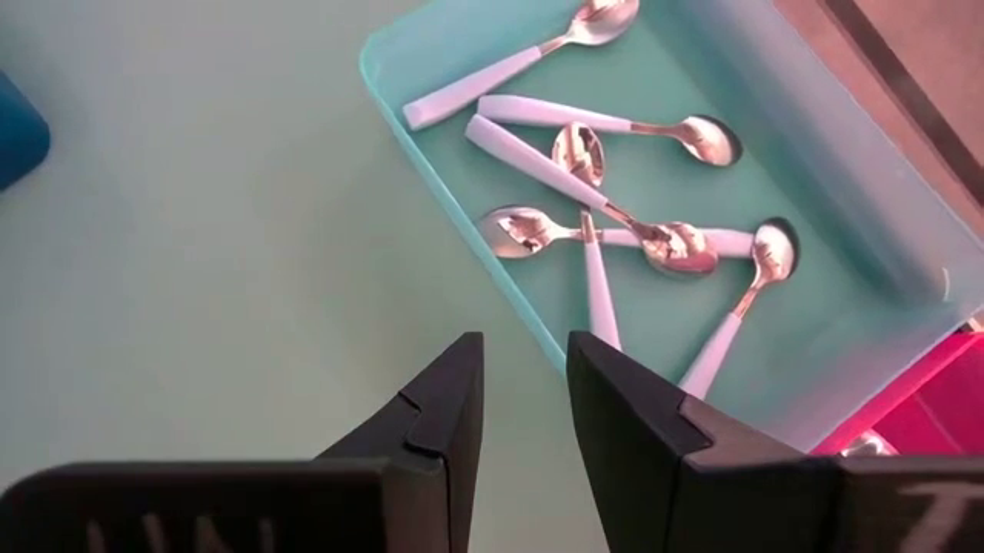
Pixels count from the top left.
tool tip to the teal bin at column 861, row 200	24.3cm.
